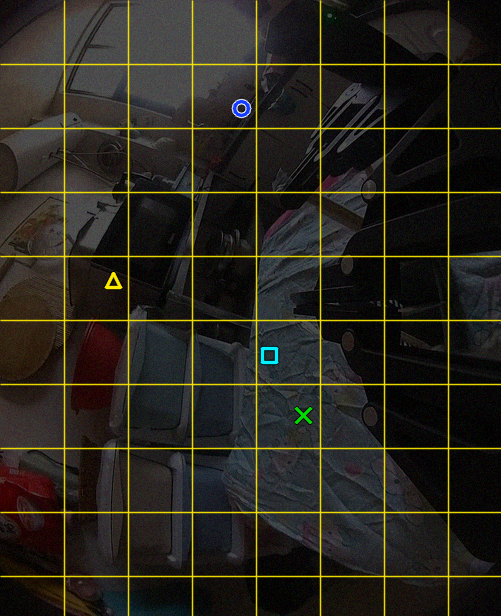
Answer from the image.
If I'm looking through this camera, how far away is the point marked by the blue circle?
1463 mm
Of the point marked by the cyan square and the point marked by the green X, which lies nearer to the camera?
The point marked by the green X
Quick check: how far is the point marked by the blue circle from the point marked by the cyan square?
2020 mm
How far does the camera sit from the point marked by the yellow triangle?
665 mm
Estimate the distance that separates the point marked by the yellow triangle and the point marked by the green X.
652 mm
